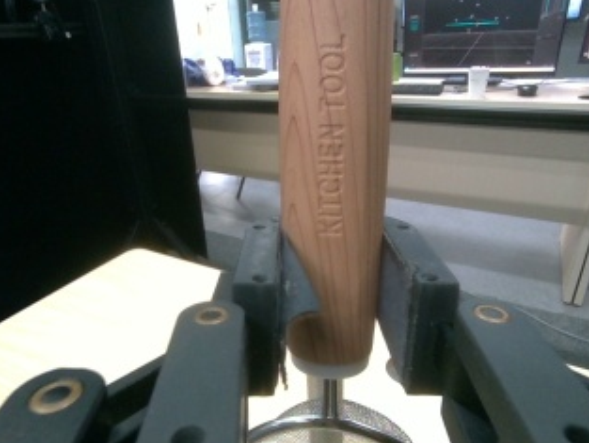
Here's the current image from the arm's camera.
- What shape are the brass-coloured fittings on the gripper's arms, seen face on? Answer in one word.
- Round
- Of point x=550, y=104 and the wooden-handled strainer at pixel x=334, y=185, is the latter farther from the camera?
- No
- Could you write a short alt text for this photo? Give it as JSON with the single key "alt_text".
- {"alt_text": "A dark gripper holds a utensil by its wood-look handle above a pale table, with an office desk and monitor behind."}
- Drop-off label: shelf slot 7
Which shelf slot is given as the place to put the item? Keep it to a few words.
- Shelf slot 7
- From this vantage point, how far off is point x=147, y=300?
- Around 595 millimeters
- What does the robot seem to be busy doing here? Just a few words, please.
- Gripping a kitchen utensil
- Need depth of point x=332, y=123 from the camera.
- Around 82 millimeters
